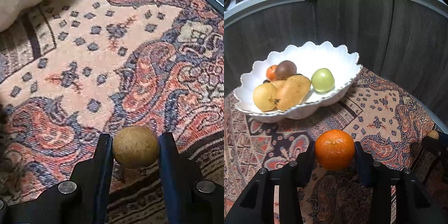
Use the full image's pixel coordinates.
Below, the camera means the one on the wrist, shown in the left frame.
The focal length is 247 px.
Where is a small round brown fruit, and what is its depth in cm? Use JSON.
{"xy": [135, 146], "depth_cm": 10.7}
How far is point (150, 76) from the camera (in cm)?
18.8
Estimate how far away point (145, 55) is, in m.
0.198
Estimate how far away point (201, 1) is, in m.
0.233
